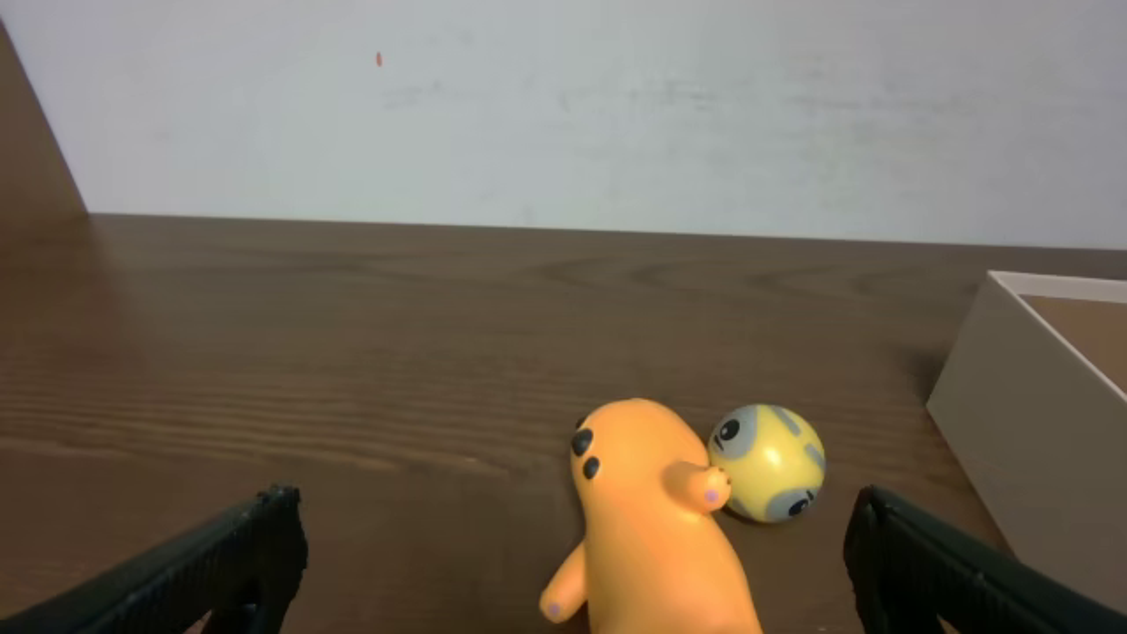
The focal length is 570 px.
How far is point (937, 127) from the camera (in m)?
0.552
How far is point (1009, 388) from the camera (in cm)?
29.6
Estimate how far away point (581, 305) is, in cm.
48.0
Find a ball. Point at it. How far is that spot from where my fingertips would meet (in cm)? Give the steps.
Where the fingertips would meet: at (562, 520), depth ≈ 9.5 cm
Ball: at (765, 442), depth ≈ 27.2 cm
Ahead = object depth - fingertip depth = 27.2 - 9.5 = 17.7 cm
Right of the fingertips ≈ 9.5 cm
Down from the fingertips ≈ 2.6 cm
Distance = √(ahead² + right² + down²) = √(17.7² + 9.5² + 2.6²) = 20.3 cm
